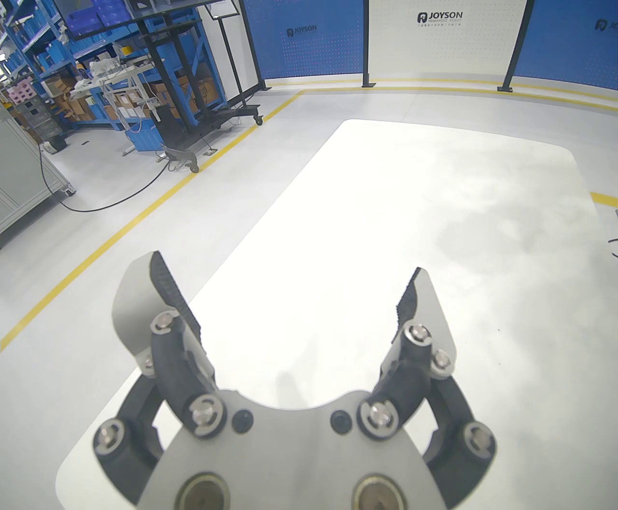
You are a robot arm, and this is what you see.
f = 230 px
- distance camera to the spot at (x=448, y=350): 3.2 inches
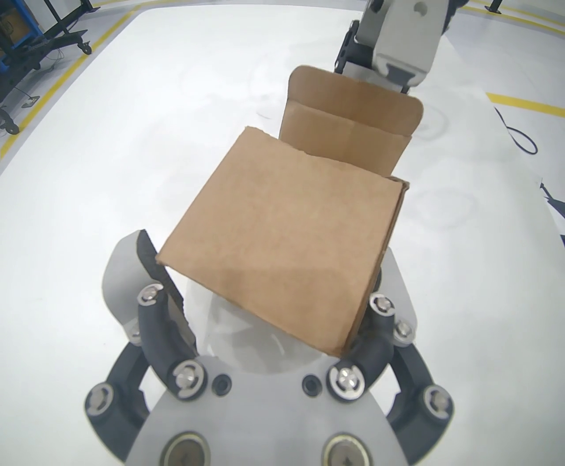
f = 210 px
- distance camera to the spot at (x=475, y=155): 8.6 inches
